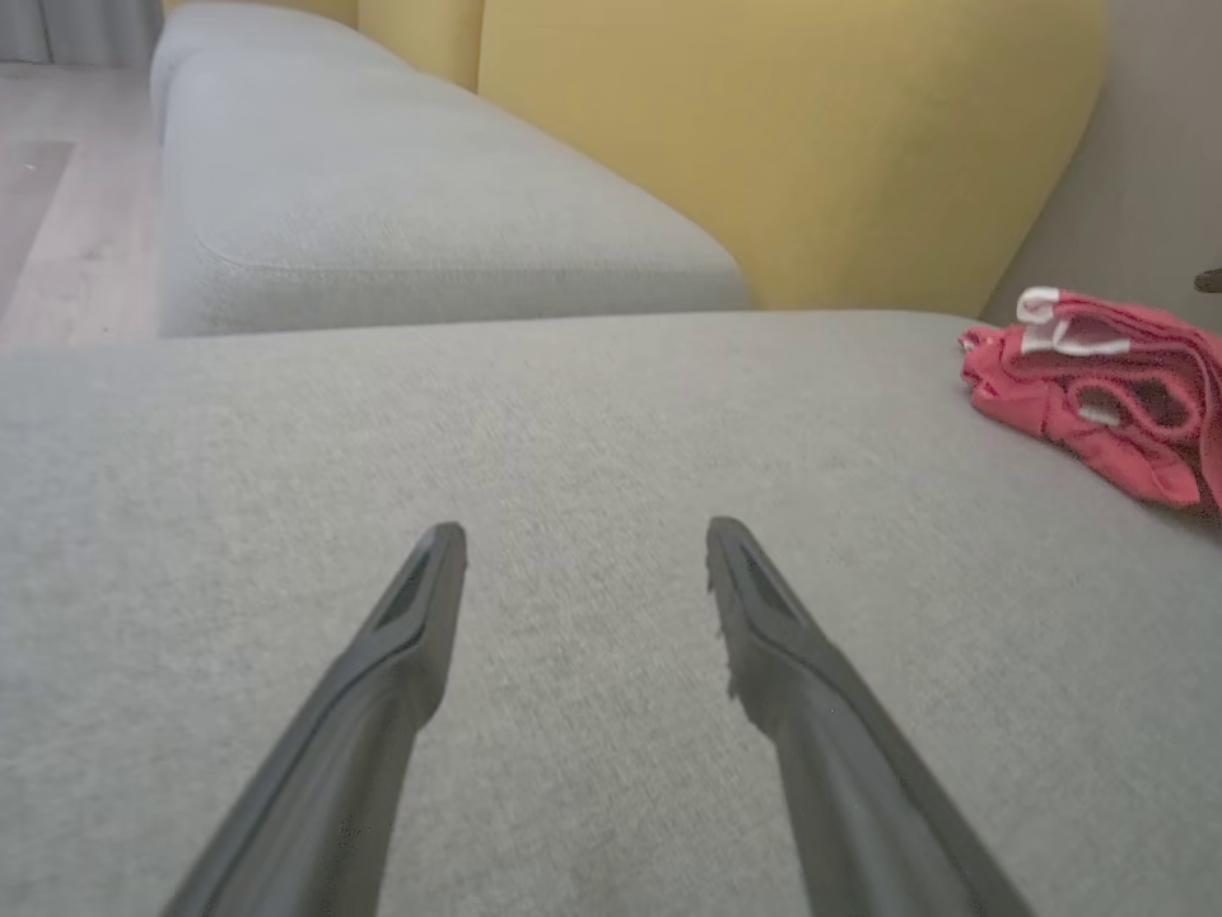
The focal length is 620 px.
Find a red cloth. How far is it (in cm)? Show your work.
Pixel: (1105, 377)
Edge pixels: (1114, 482), (1198, 329)
Size in the image = √((1198 - 1114)² + (482 - 329)²) = 175 px
True size ≈ 7.8 cm
Distance from the camera = focal length × true size / size in the image = 620 × 7.8 / 175 = 27.6 cm
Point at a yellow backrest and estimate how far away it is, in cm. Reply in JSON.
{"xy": [850, 129], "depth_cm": 60.9}
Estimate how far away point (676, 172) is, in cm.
82.6
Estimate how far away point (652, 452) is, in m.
0.248
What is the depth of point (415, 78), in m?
1.168
